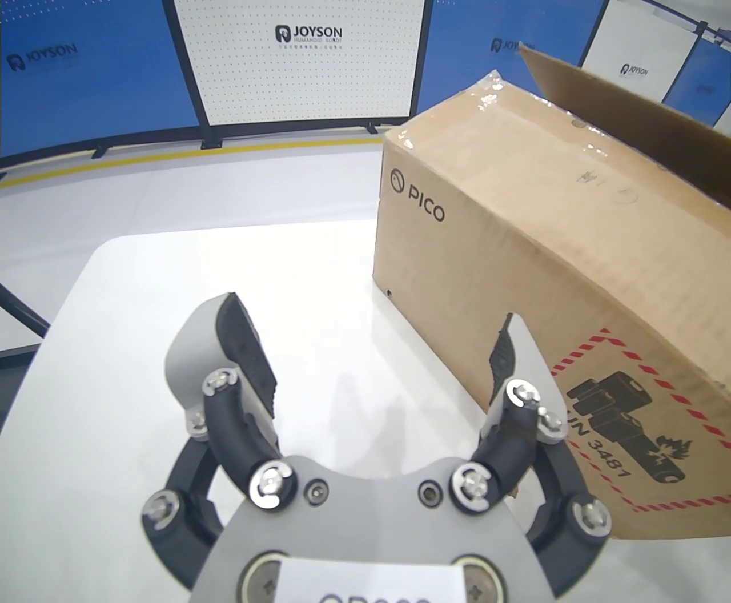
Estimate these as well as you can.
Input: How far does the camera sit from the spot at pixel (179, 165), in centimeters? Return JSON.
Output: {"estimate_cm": 164.5}
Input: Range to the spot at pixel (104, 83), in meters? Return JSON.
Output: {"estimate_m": 1.383}
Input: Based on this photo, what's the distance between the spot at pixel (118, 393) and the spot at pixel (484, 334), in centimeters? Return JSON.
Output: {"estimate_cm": 32.0}
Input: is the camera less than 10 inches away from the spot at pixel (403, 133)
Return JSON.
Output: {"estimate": true}
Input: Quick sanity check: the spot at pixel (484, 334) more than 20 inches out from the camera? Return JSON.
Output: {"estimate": false}
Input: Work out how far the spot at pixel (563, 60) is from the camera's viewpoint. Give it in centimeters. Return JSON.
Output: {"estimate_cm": 194.9}
